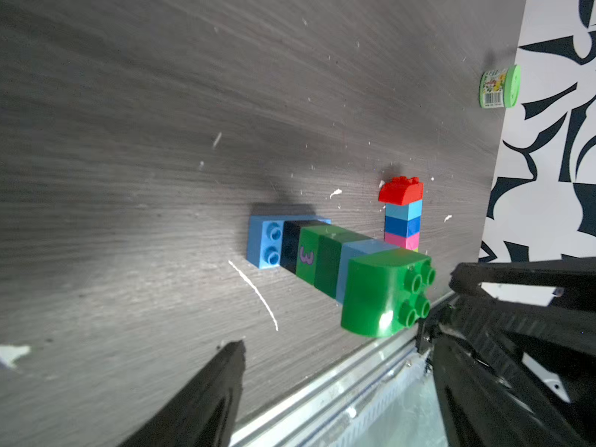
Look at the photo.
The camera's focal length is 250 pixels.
Distance the end effector must still advance to draw level with the light blue brick at pixel <410, 211>? Roughly is fine.

8 inches.

How far is the green brick at pixel <390, 276> from the fingertips, broken down into sideways, up-down and forward-back? Roughly is fine.

1 inch to the right / 1 inch up / 1 inch forward.

The light blue brick at pixel <410, 211> sits on which side of the fingers, left or right?

Right.

